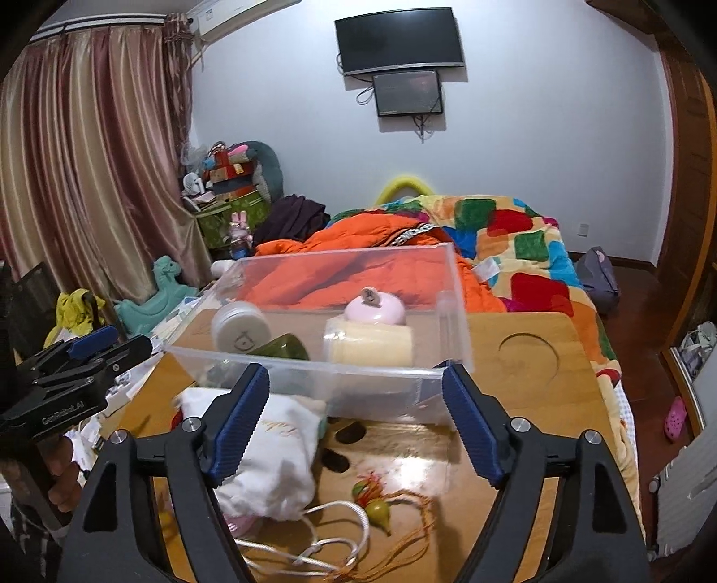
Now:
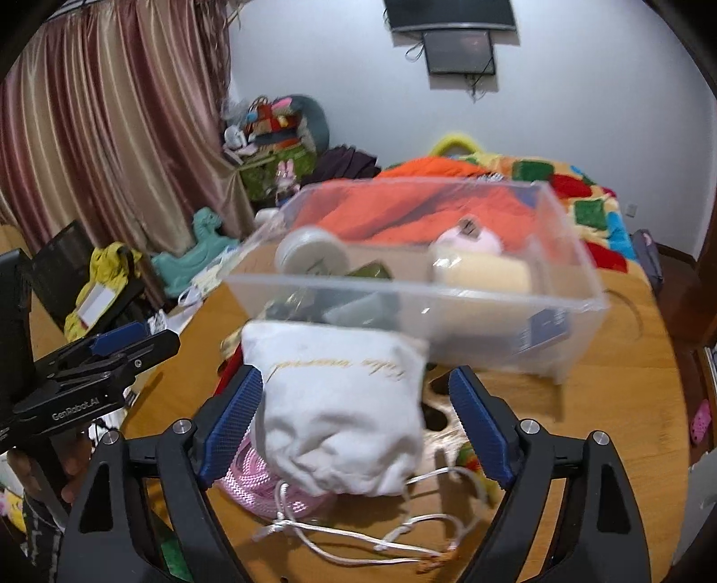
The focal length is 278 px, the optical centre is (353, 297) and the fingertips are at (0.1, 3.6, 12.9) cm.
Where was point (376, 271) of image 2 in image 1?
[282, 344]
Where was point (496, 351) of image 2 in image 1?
[391, 406]
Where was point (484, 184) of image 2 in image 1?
[399, 247]
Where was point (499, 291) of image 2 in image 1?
[374, 364]
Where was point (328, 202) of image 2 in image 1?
[260, 272]
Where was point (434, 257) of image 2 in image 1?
[328, 332]
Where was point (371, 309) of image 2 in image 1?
[276, 377]
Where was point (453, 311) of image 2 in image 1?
[339, 379]
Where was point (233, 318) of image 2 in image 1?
[183, 377]
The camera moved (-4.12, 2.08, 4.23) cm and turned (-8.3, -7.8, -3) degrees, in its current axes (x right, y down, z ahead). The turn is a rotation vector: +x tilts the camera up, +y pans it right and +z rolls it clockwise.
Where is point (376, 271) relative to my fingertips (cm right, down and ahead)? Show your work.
In image 1: (282, 344)
Lens distortion: small
With the camera's turn undone = (282, 344) rotated by (8.3, 7.8, 3) degrees = (321, 300)
Parallax in x = 321 - 376 = -55 px
Pixels from centre = 321 - 353 = -32 px
Depth = (focal length × move right - pixels from centre × move ahead) / parallax = (278 × (-4.12) - (-32) × 4.23) / (-55) = (-1145.36 - (-135.36)) / (-55) = -1010 / (-55) = 18.4 cm
Right of the camera = (x - centre x) × depth / focal length = (376 - 353) × 18.4 / 278 = 1.5 cm
Down from the camera = (y - centre y) × depth / focal length = (271 - 297) × 18.4 / 278 = -1.7 cm
From the fingertips = (right, down, depth) - fingertips = (1.5, -1.7, 18.4) - (0.1, 3.6, 12.9) = (1.4, -5.3, 5.5) cm
If I closed now, would that point be between the fingertips? no
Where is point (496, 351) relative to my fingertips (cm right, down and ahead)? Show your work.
In image 1: (391, 406)
Lens distortion: too large to triangulate
Depth ≈ 15.3 cm
Right of the camera ≈ 8.9 cm
Down from the camera ≈ 3.3 cm
From the fingertips = (right, down, depth) - fingertips = (8.9, 3.3, 15.3) - (0.1, 3.6, 12.9) = (8.8, -0.3, 2.4) cm
If I closed now, would that point be between the fingertips? no
